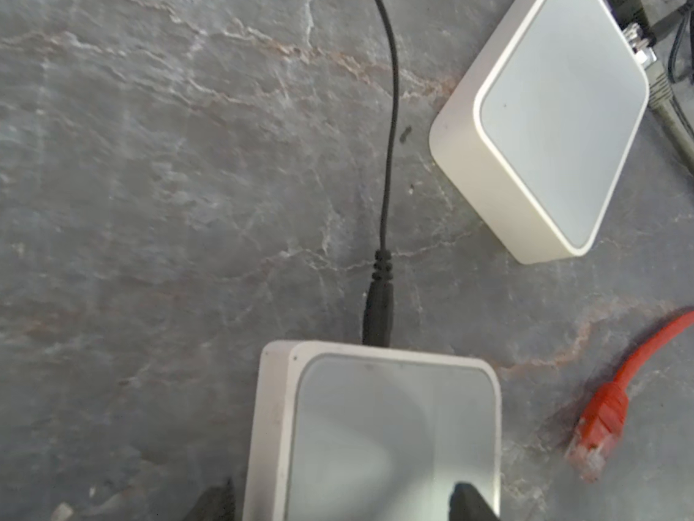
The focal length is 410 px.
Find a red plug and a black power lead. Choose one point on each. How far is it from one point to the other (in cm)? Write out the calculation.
Red plug: pixel (600, 424), depth ~ 16.5 cm
Black power lead: pixel (379, 302), depth ~ 12.3 cm
Gap in the image plane ~ 10.4 cm
Depth gap = 16.5 - 12.3 = 4.2 cm
Straight-line distance = sqrt(gap in the image plane**2 + depth gap**2) = sqrt(10.4**2 + 4.2**2) = 11.2 cm
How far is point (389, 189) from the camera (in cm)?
14.1
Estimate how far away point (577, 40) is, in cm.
16.3
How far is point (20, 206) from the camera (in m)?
0.09
